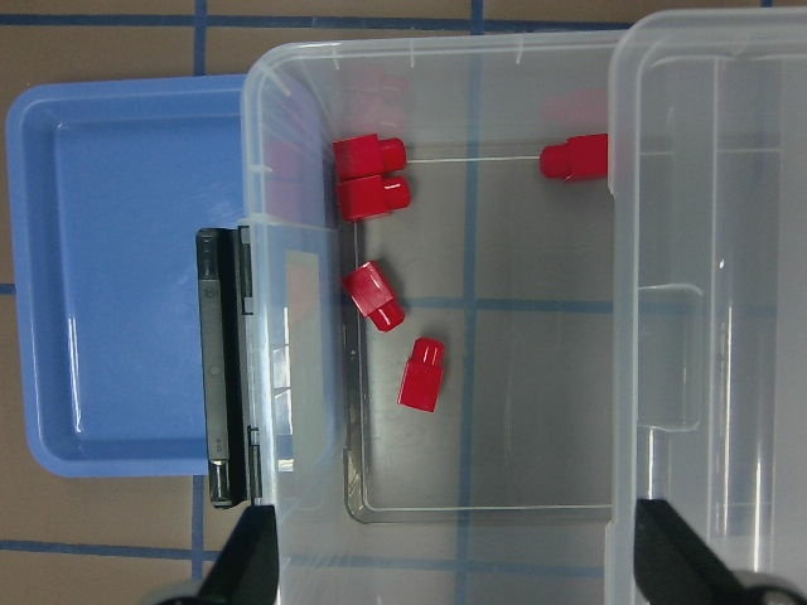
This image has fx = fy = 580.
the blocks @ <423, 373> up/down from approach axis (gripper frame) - down by 3 cm
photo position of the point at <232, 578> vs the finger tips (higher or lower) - lower
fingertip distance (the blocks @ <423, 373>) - 31 cm
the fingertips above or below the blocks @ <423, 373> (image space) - below
